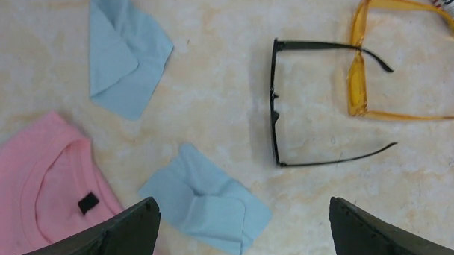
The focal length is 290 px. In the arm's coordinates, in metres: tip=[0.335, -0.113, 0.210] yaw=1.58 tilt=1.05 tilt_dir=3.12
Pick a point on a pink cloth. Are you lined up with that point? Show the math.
Pink cloth: pixel (48, 171)
Going straight down, the gripper lands at: (238, 214)
Error right in the image ≈ -0.207 m
Error up in the image ≈ 0.045 m
Image right, in the arm's axes = (cos(yaw), sin(yaw)) = (cos(1.58), sin(1.58)) = (-0.009, 1.000)
Image up, in the arm's axes = (-sin(yaw), cos(yaw)) = (-1.000, -0.009)
Move = error right × image right + error up × image up = -0.207 × (-0.009, 1.000) + 0.045 × (-1.000, -0.009) = (-0.043, -0.207) m
Target = tip + move = (0.335, -0.113) + (-0.043, -0.207) = (0.292, -0.320) m
Distance to move = √((-0.043)² + (-0.207)²) = 0.211 m
Lined up (within 0.02 m)? 0.211 ≥ 0.02, so no
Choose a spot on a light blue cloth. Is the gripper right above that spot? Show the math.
Light blue cloth: pixel (130, 48)
Going straight down, the gripper lands at: (238, 214)
Error right in the image ≈ -0.132 m
Error up in the image ≈ 0.197 m
Image right, in the arm's axes = (cos(yaw), sin(yaw)) = (cos(1.58), sin(1.58)) = (-0.009, 1.000)
Image up, in the arm's axes = (-sin(yaw), cos(yaw)) = (-1.000, -0.009)
Move = error right × image right + error up × image up = -0.132 × (-0.009, 1.000) + 0.197 × (-1.000, -0.009) = (-0.196, -0.134) m
Target = tip + move = (0.335, -0.113) + (-0.196, -0.134) = (0.139, -0.247) m
Distance to move = √((-0.196)² + (-0.134)²) = 0.237 m
Lined up (within 0.02 m)? 0.237 ≥ 0.02, so no
